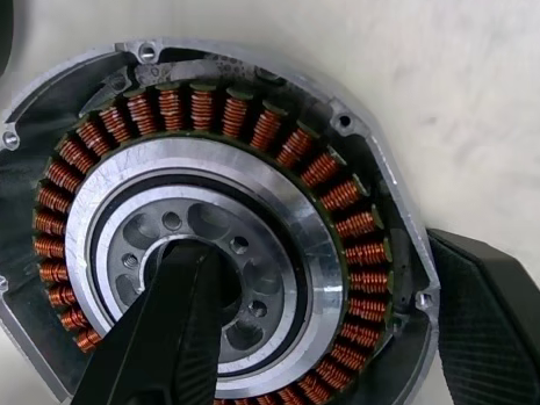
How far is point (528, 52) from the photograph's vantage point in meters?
0.090

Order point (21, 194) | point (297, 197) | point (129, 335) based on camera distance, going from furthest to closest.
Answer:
1. point (21, 194)
2. point (297, 197)
3. point (129, 335)

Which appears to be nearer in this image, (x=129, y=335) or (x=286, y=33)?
(x=129, y=335)

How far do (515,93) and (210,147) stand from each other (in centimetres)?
6.3

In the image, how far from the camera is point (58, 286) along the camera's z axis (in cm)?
11.4

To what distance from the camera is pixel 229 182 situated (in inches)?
3.57

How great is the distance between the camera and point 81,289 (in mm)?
110

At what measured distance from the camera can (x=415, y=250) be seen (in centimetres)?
9.5

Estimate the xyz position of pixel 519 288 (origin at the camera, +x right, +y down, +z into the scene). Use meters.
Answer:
(0.040, 0.014, 0.073)

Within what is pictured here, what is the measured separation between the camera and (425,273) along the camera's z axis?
9.4cm

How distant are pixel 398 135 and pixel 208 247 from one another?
48 millimetres

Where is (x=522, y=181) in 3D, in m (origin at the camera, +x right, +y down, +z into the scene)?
(0.054, -0.004, 0.098)

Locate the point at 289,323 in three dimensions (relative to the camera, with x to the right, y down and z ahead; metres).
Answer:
(0.004, 0.026, 0.099)

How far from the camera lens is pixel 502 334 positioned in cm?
6.6

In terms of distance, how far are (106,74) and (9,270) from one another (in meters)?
0.053

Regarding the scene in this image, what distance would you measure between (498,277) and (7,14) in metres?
0.121

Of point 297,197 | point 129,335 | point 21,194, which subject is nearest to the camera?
point 129,335

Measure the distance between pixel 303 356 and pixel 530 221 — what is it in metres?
0.058

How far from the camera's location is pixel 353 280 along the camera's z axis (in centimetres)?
9.6

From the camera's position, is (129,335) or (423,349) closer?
(129,335)

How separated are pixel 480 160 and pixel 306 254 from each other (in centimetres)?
4.3

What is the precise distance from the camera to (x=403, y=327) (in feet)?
0.325
